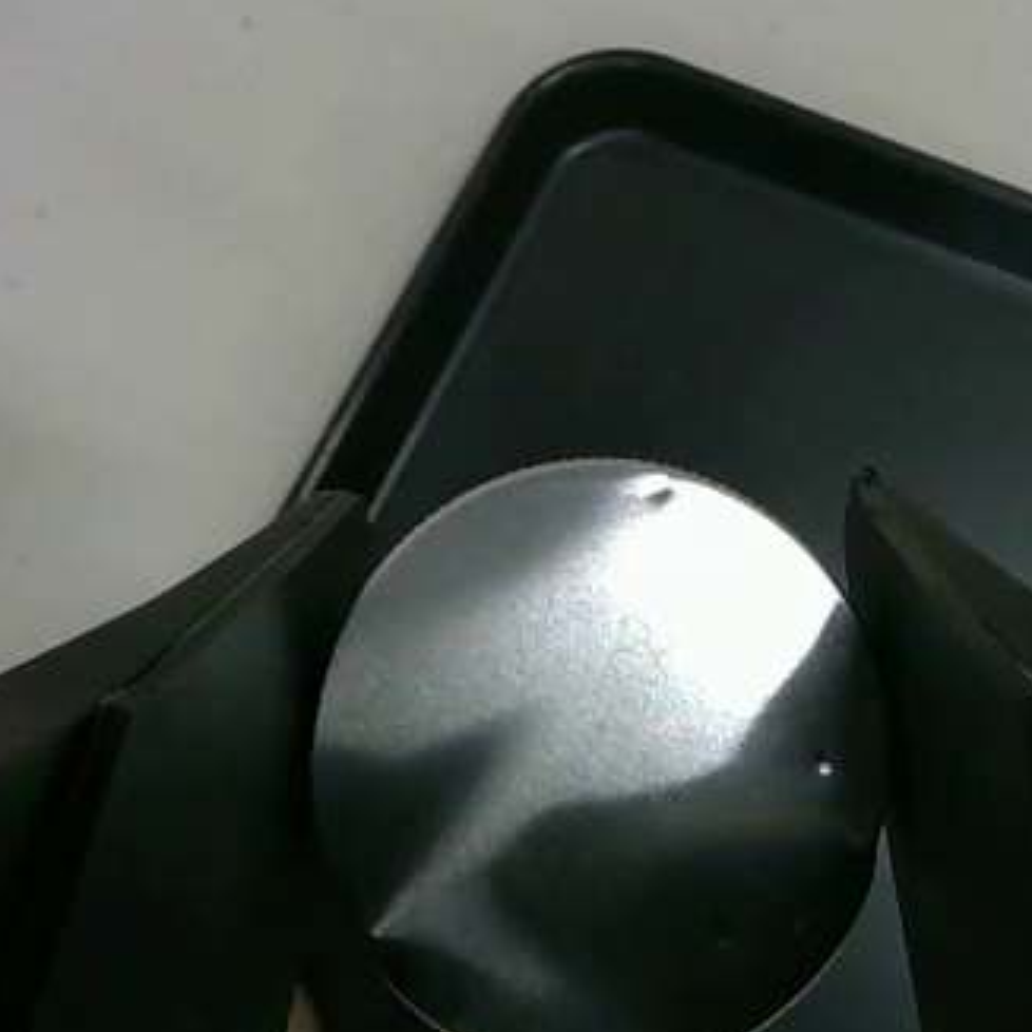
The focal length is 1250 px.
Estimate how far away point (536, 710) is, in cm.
11.1
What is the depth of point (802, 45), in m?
0.41
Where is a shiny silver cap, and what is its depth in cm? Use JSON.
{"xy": [584, 758], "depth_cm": 10.9}
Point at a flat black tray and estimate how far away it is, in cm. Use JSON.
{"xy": [897, 314], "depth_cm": 37.2}
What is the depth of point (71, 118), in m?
0.40
